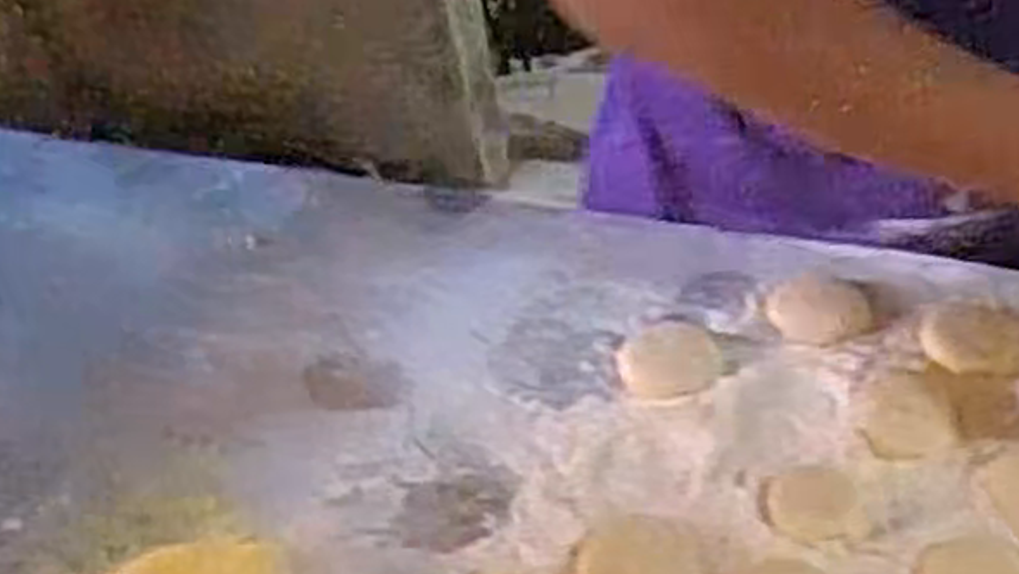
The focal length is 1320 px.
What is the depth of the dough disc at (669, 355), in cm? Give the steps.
Edges: (615, 359), (724, 359)
Real size ≈ 5.9 cm
Apparent size = 724 − 615 = 109 px
Distance from the camera = focal length × real size / apparent size = 1320 × 5.9 / 109 = 71.4 cm
